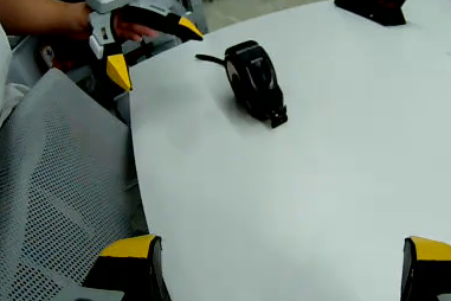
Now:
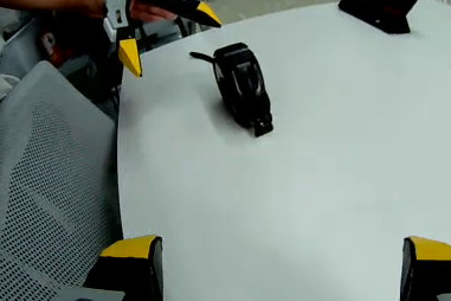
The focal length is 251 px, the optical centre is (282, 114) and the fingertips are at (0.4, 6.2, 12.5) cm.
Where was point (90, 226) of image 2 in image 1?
[111, 229]
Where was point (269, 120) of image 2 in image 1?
[283, 111]
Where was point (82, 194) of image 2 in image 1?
[101, 197]
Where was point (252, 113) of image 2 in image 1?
[267, 106]
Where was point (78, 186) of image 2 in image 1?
[97, 189]
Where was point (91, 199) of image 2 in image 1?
[111, 201]
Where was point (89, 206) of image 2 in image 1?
[109, 209]
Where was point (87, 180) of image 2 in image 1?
[105, 183]
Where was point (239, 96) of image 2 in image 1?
[254, 90]
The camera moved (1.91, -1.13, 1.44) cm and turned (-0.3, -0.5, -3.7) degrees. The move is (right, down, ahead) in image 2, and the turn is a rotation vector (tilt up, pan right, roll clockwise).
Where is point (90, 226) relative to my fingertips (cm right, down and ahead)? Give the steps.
Match in image 1: (111, 229)
Lens distortion: too large to triangulate
Estimated depth: about 18.3 cm
Right of the camera: about -19.8 cm
Down from the camera: about 11.5 cm
From the fingertips = (right, down, depth) - fingertips = (-19.8, 11.5, 18.3) - (0.4, 6.2, 12.5) = (-20.2, 5.3, 5.8) cm
Between the fingers? no
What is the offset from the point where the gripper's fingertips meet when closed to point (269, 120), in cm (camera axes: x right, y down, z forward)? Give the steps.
Match in image 1: (283, 111)
Lens distortion: small
Without the rotation = (283, 111) rotated by (0.3, 0.5, 3.7) degrees = (285, 110)
Shift in x = 285 - 269 = 16 px
Pixels from centre = 285 - 282 = 3 px
Depth = (focal length * move right - pixels from centre * move ahead) / shift = (251 * 1.91 - 3 * 1.44) / 16 = (479.41 - 4.32) / 16 = 475.09 / 16 = 29.7 cm
Right of the camera = (x - centre x) * depth / focal length = (269 - 282) * 29.7 / 251 = -1.5 cm
Down from the camera = (y - centre y) * depth / focal length = (120 - 114) * 29.7 / 251 = 0.7 cm
From the fingertips = (right, down, depth) - fingertips = (-1.5, 0.7, 29.7) - (0.4, 6.2, 12.5) = (-1.9, -5.5, 17.2) cm
Between the fingers? no
